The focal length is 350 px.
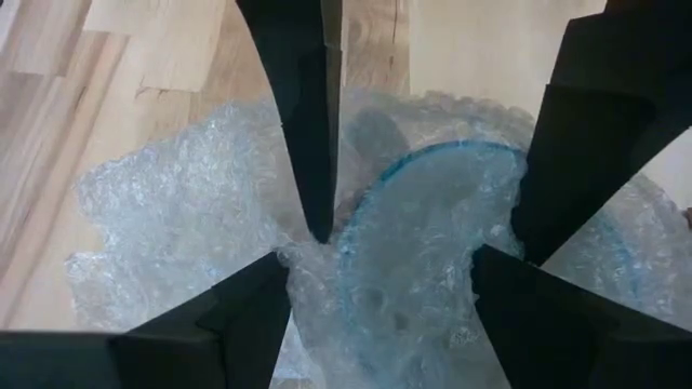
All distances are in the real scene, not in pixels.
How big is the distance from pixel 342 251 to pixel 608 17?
3.57 inches

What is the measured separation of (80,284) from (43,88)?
0.409 feet

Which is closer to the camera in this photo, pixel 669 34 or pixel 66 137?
pixel 669 34

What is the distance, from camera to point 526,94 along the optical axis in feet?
0.814

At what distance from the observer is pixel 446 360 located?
9.6 cm

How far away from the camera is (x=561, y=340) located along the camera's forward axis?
0.066 m

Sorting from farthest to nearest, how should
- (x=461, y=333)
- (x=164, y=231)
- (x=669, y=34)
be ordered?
(x=164, y=231)
(x=461, y=333)
(x=669, y=34)

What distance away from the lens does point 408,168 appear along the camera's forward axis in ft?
0.375

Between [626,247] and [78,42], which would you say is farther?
[78,42]

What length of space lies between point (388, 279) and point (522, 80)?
0.218 m

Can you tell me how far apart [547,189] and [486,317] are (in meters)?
0.039

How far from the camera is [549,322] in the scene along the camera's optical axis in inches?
2.72

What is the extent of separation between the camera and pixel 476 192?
11.0cm

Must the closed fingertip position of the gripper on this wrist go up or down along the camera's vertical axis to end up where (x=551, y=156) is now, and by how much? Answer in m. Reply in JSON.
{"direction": "up", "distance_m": 0.030}

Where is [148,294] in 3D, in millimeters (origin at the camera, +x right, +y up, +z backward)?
(-99, -49, -174)

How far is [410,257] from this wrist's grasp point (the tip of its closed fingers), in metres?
0.010

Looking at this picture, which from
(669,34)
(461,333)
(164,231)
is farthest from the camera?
(164,231)

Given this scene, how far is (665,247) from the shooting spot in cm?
10.4

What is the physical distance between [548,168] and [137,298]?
187 mm

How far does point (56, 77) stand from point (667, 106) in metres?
0.288

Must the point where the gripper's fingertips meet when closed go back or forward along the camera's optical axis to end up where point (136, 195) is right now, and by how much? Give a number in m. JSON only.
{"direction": "forward", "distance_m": 0.081}

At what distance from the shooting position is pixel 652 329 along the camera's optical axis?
0.057 metres

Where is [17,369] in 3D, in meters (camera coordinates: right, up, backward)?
(-0.033, -0.017, -0.035)

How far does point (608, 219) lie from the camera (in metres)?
0.110

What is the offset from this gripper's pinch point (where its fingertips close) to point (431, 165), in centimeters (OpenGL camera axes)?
(1.7, 2.8, -0.6)

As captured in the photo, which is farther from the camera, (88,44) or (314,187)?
(88,44)

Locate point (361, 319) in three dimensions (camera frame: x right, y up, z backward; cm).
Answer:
(0.4, -3.4, -9.6)
